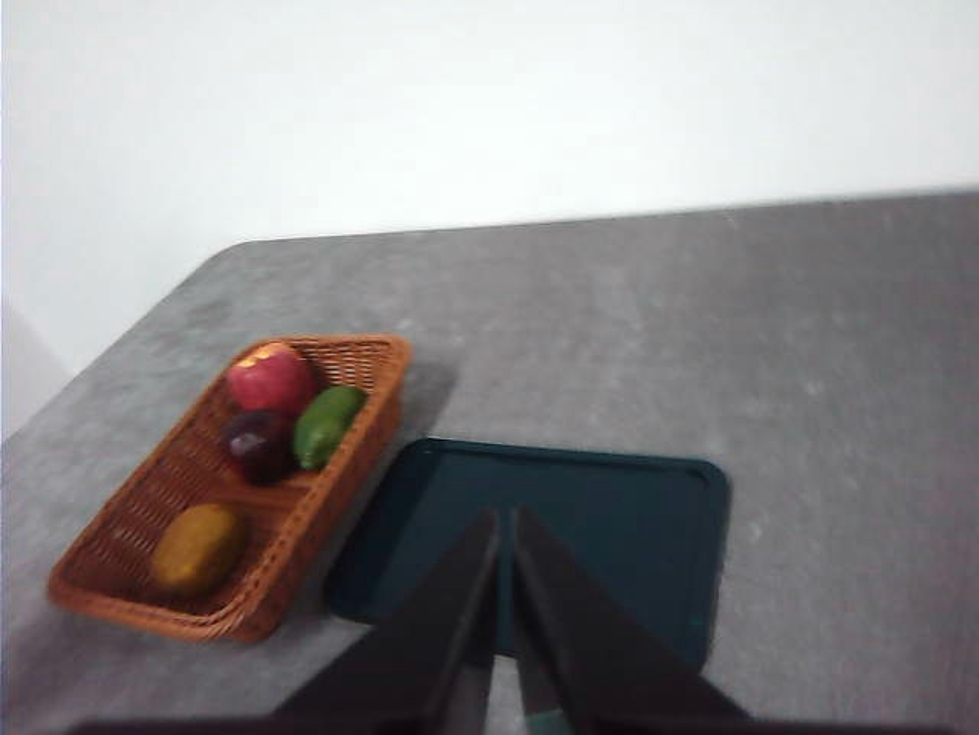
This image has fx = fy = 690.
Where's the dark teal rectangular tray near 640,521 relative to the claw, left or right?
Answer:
right
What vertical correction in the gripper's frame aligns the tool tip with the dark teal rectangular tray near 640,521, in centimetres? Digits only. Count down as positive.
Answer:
19.7
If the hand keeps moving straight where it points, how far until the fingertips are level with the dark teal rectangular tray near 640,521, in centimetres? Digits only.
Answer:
29.6
